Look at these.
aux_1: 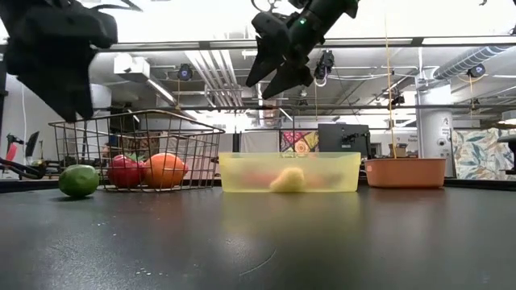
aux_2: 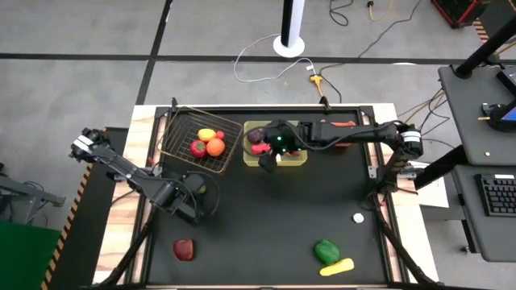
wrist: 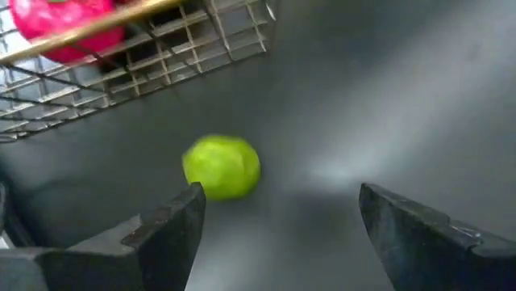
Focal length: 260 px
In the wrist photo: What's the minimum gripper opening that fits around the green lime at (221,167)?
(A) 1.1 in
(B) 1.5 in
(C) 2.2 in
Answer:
(C)
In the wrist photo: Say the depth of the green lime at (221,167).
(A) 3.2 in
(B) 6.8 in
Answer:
(B)
